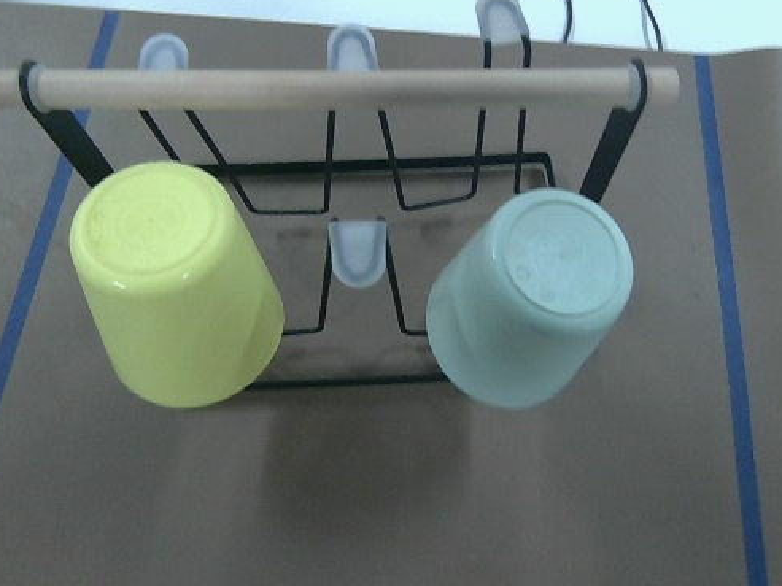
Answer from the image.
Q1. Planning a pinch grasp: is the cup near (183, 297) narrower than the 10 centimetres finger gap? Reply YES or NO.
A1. YES

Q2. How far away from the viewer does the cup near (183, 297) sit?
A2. about 25.8 centimetres

